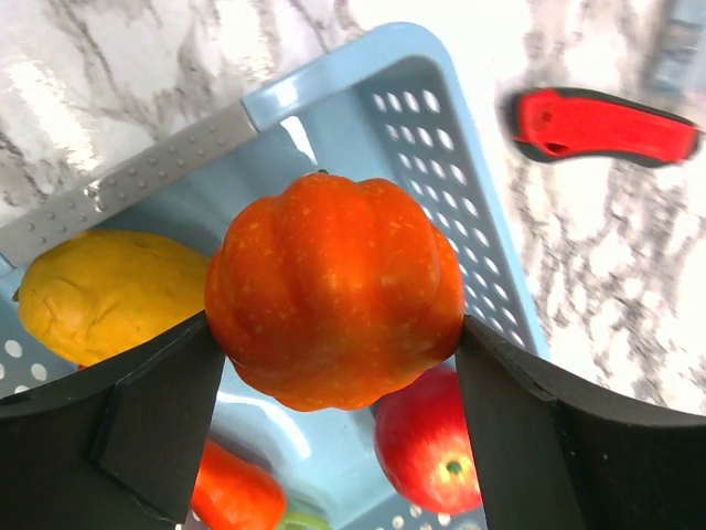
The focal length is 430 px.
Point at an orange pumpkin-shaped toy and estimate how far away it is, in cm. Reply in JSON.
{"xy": [331, 300], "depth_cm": 10.5}
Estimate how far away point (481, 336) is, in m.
0.119
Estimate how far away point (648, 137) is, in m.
0.255
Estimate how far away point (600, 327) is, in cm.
32.7
